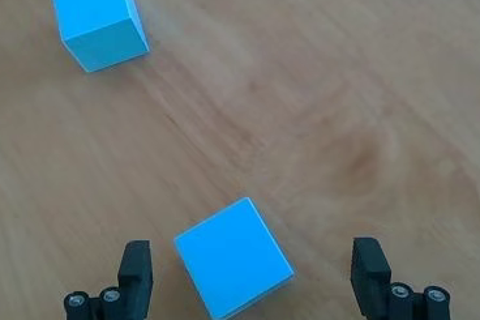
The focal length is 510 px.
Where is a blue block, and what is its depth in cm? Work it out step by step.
Position in the image: (235, 263)
Edge pixels: (207, 218), (256, 300)
Size in pixels = √((256 − 207)² + (300 − 218)²) = 96 px
Actual size ≈ 3.1 cm
Distance = focal length × actual size ÷ size in pixels = 510 × 3.1 ÷ 96 = 16.5 cm
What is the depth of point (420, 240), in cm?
19.2
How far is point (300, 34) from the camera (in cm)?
22.8
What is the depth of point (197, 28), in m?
0.235
